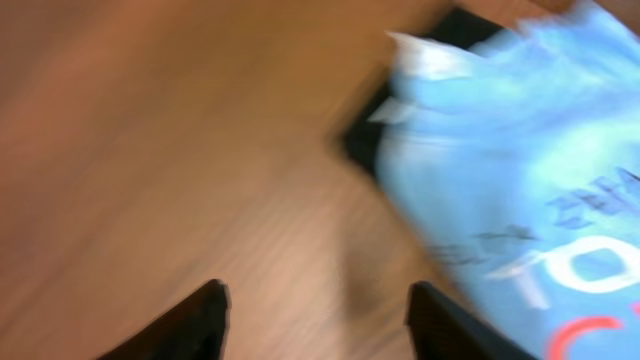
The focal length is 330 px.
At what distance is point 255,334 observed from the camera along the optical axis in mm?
229

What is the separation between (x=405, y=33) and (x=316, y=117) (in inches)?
3.88

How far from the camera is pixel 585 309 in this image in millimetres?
196

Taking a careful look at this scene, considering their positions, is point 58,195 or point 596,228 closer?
point 596,228

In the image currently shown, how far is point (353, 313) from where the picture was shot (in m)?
0.222

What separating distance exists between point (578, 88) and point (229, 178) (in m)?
0.259

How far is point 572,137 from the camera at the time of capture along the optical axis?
0.211 metres

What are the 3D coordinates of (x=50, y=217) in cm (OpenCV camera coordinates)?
(-22.8, 3.3, 27.4)

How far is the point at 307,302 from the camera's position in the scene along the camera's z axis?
0.228 m

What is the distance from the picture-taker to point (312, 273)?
23.2cm

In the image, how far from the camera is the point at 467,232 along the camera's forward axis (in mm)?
218

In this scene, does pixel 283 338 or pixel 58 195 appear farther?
pixel 58 195

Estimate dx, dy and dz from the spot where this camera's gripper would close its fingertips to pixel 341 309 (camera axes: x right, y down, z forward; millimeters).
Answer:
(17, 55, 129)

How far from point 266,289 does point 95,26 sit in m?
0.298

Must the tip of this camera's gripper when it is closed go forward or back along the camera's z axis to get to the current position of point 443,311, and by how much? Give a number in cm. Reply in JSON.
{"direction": "back", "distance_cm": 2.4}

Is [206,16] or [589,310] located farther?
[206,16]

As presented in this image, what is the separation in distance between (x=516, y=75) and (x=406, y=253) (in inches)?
5.94

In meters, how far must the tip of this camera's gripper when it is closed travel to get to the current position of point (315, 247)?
0.141

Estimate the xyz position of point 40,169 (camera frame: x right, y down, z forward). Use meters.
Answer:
(-0.246, -0.008, 0.286)

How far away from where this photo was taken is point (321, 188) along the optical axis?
0.798ft

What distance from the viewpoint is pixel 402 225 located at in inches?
9.00

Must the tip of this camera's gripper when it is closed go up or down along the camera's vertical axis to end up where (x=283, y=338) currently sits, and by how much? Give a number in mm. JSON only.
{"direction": "down", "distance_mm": 77}

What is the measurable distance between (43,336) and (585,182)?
0.408 metres

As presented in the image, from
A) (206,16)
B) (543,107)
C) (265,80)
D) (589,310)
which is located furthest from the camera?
(206,16)

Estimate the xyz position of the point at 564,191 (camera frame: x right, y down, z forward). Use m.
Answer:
(0.160, 0.008, 0.207)

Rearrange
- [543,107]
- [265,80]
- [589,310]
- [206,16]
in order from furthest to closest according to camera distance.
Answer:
1. [206,16]
2. [265,80]
3. [543,107]
4. [589,310]

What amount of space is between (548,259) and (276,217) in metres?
0.183
